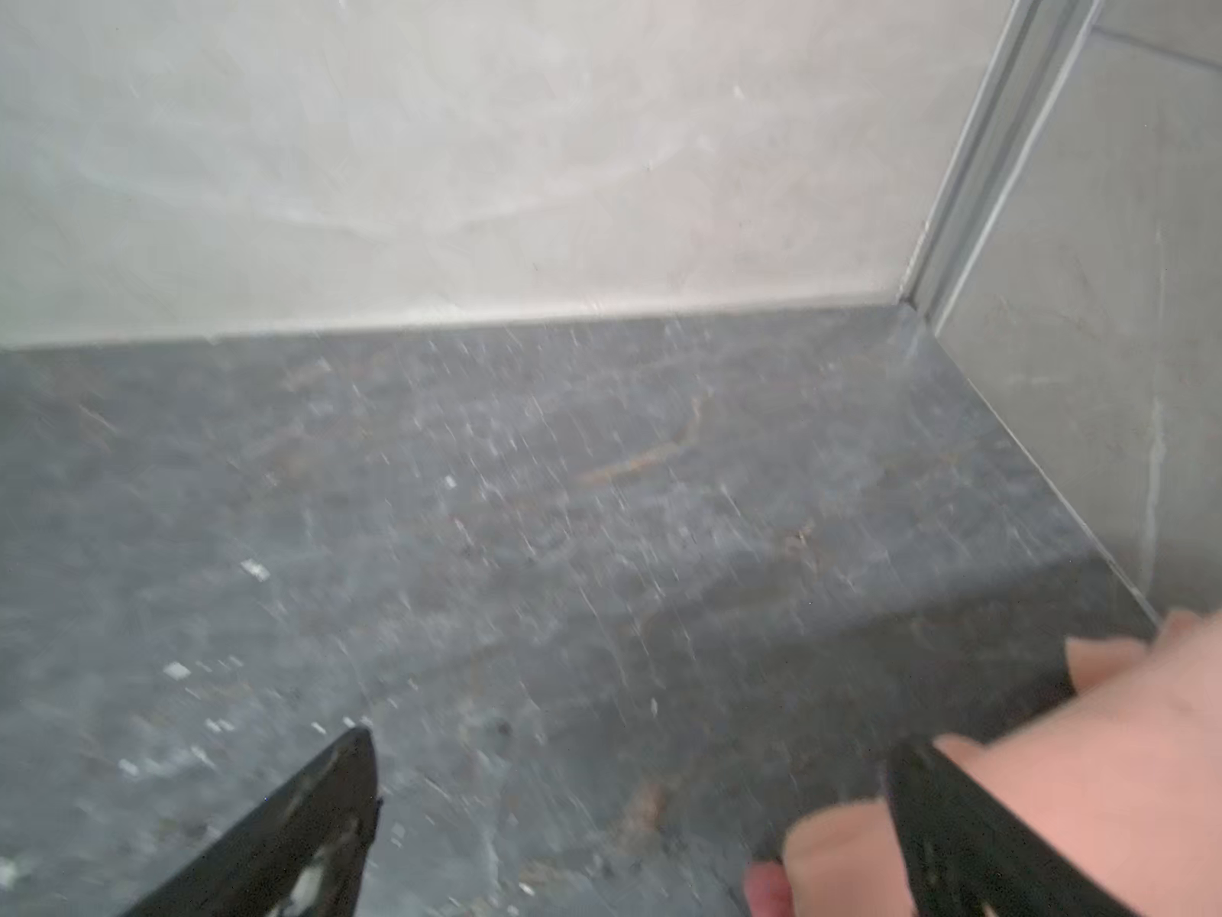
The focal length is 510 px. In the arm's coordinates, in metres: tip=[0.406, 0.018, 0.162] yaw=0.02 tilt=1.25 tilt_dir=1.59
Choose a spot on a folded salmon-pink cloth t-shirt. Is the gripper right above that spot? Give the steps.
Folded salmon-pink cloth t-shirt: at (1163, 755)
Going straight down, the gripper lands at: (631, 882)
Gap right in the picture ≈ 0.143 m
Gap up in the picture ≈ 0.013 m
Picture right, in the arm's axes = (cos(yaw), sin(yaw)) = (cos(0.02), sin(0.02)) = (1.000, 0.020)
Picture up, in the arm's axes = (-sin(yaw), cos(yaw)) = (-0.020, 1.000)
Move = gap right * picture right + gap up * picture up = 0.143 * (1.000, 0.020) + 0.013 * (-0.020, 1.000) = (0.143, 0.016) m
Goal = tip + move = (0.406, 0.018) + (0.143, 0.016) = (0.549, 0.034) m
Distance to move = sqrt(0.143^2 + 0.016^2) = 0.144 m
Lined up (within 0.02 m)? 0.144 >= 0.02, so no
